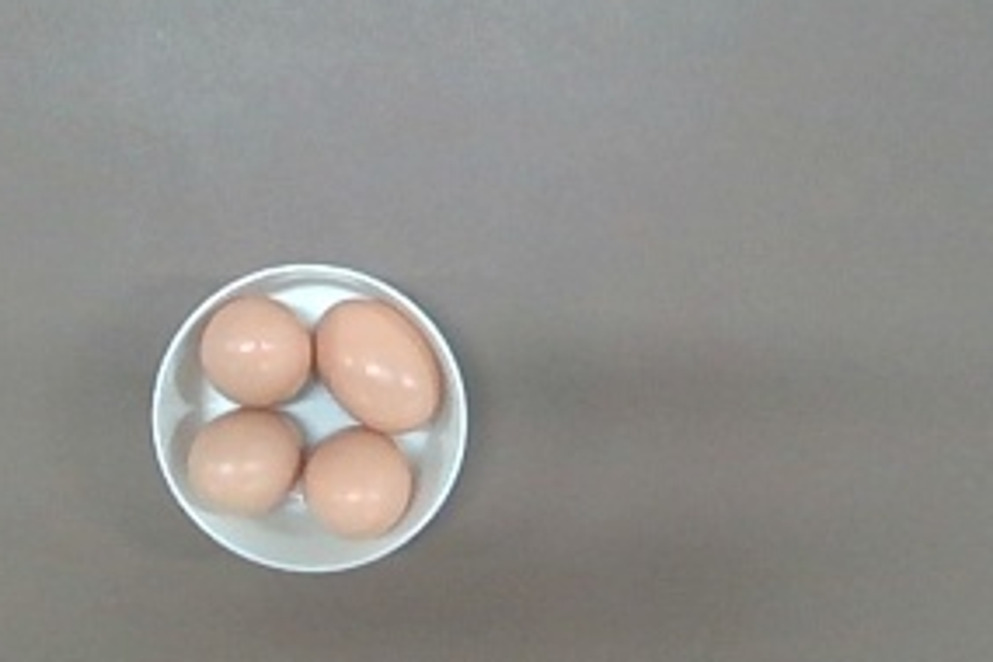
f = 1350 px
Does the egg seen at 374,353 measure wider than 10 cm across? (Y/N) Answer: N.
Please compute the straight-line distance between the white bowl seen at 287,541 and the egg seen at 374,353. Answer: ~8.3 cm
Do you know how wide the white bowl seen at 287,541 is? Answer: Around 11.9 cm across.
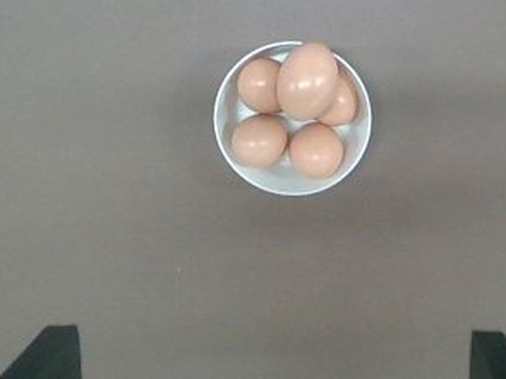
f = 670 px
Please compute the straight-line distance between the white bowl seen at 280,179 and the egg seen at 307,76. Answer: ~8.9 cm
